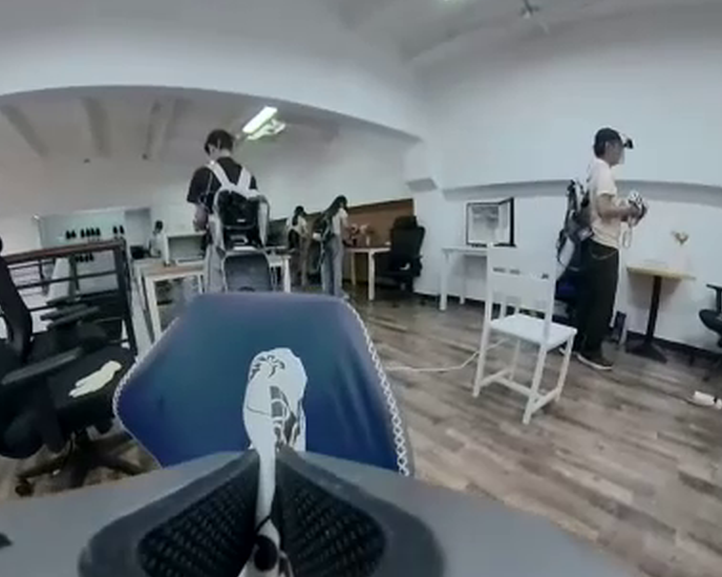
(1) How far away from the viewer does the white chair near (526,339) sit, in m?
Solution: 1.38
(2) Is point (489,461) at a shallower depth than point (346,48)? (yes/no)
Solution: Yes.
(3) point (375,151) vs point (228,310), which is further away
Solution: point (375,151)
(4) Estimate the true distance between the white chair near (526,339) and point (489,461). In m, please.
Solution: 0.59
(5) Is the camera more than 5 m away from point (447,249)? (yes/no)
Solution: No.
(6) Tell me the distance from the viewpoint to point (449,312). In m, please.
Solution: 3.35
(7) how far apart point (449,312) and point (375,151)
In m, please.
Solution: 2.52
